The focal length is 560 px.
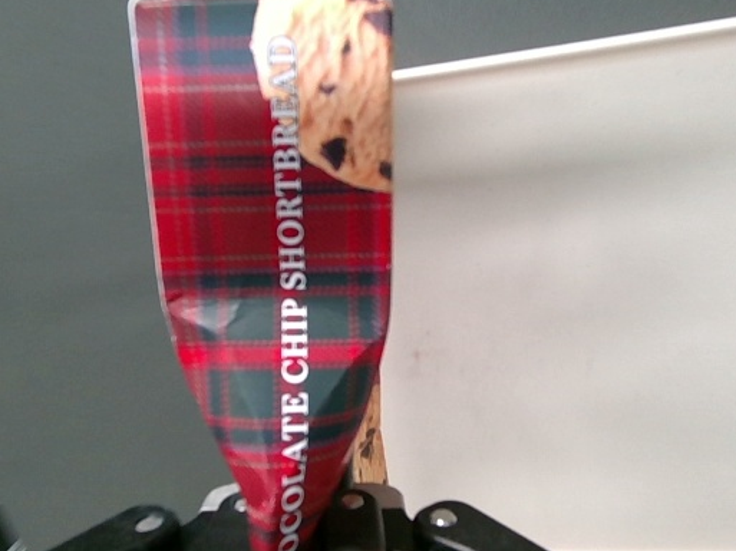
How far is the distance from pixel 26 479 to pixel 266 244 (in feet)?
1.258

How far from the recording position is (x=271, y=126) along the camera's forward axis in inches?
3.29

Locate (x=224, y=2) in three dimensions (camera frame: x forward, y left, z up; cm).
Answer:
(7.9, 2.1, 4.0)

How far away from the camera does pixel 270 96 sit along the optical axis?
8.2cm

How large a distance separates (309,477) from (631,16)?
0.221 metres

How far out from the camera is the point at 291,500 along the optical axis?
3.64 inches

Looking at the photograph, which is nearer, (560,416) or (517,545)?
(517,545)

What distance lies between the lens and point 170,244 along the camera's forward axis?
0.087 meters

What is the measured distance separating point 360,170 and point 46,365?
0.319 meters

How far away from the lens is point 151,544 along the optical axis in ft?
0.332

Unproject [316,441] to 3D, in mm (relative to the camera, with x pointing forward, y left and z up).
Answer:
(92, 9, -28)

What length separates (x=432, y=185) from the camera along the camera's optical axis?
25.2 cm

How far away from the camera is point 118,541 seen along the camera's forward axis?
10.1cm

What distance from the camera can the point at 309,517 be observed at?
0.095 metres

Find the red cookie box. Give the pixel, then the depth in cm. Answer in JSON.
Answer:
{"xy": [266, 208], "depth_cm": 8.6}

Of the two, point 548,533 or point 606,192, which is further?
point 548,533

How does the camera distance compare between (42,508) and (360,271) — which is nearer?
(360,271)

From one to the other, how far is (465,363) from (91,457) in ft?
0.808
